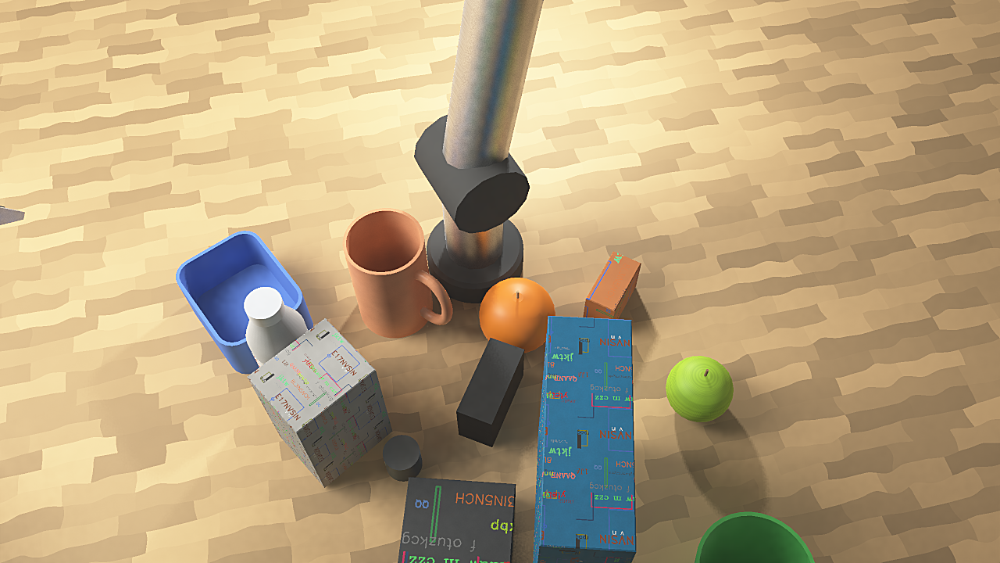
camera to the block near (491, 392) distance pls 77.7 cm
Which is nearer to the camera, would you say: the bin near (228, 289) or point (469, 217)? Point (469, 217)
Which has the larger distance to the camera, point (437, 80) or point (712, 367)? Point (437, 80)
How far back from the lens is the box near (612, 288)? 84.3 cm
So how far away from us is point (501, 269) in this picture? 86.6 cm
